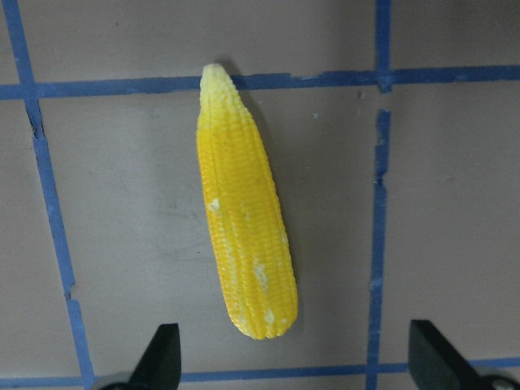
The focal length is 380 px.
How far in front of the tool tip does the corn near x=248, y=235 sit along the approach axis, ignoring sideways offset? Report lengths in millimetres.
87mm
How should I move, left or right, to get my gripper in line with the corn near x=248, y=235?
left
